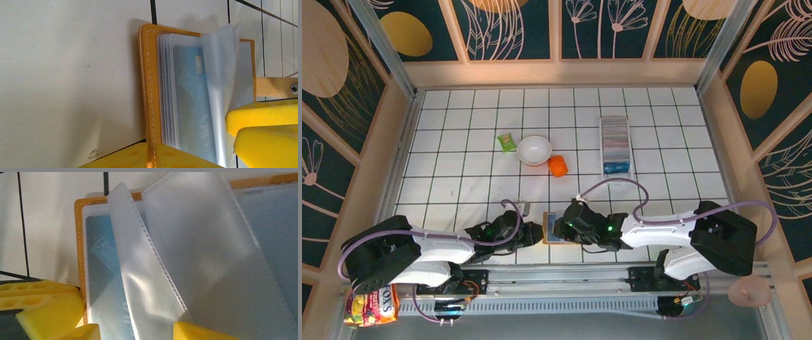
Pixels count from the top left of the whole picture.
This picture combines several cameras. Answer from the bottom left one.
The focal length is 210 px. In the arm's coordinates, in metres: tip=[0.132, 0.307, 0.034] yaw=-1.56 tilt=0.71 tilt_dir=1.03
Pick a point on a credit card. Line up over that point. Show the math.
Credit card: pixel (101, 281)
Where the gripper would land: (147, 326)
Gap right in the picture: about -0.032 m
Gap up in the picture: about 0.018 m
Picture right, in the arm's axes = (cos(yaw), sin(yaw)) = (cos(-1.56), sin(-1.56)) = (0.011, -1.000)
Picture up, in the arm's axes = (-sin(yaw), cos(yaw)) = (1.000, 0.011)
Move = gap right * picture right + gap up * picture up = -0.032 * (0.011, -1.000) + 0.018 * (1.000, 0.011) = (0.018, 0.032) m
New position = tip + move = (0.132, 0.307) + (0.018, 0.032) = (0.150, 0.339) m
Length of the move = sqrt(0.018^2 + 0.032^2) = 0.037 m
Lined up before moving (within 0.02 m)? 0.037 >= 0.02, so no
